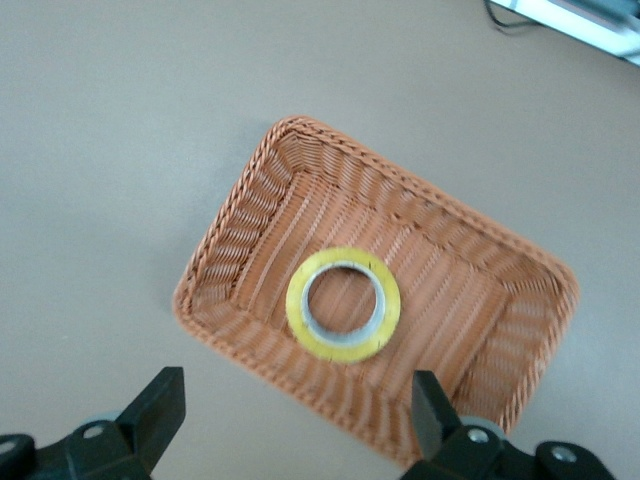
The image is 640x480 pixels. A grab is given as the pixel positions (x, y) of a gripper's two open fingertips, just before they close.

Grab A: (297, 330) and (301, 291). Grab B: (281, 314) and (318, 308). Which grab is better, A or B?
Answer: B

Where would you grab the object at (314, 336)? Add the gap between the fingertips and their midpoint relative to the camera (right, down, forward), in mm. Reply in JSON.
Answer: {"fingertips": [[280, 315], [318, 306]], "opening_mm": 41, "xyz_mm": [-25, 70, 409]}

